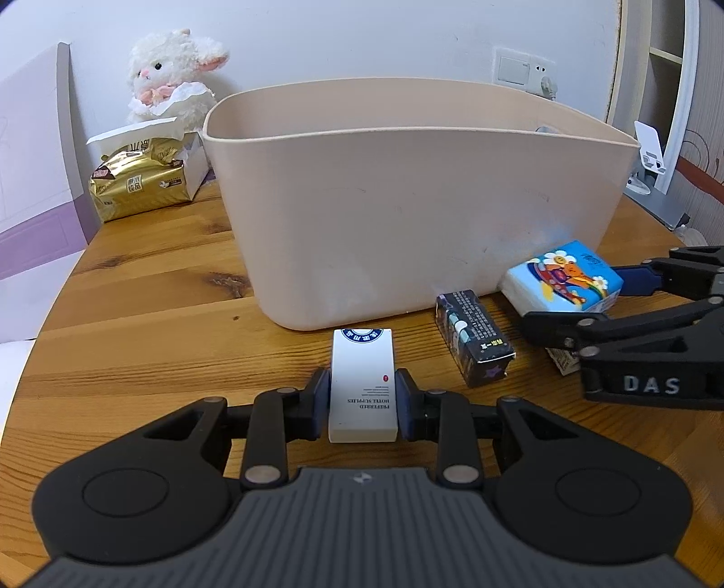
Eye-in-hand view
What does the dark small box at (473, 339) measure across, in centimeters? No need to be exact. I'd estimate 3 centimeters.
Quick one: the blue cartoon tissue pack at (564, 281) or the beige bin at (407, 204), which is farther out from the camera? My answer is the blue cartoon tissue pack.
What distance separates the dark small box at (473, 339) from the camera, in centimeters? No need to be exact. Maybe 17 centimeters.
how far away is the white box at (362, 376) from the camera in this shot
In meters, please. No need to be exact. The depth is 0.15 meters.
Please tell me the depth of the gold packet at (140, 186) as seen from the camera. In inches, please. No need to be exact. 12 inches.
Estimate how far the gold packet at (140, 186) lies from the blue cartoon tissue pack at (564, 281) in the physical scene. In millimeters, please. Straight line: 412 millimeters.
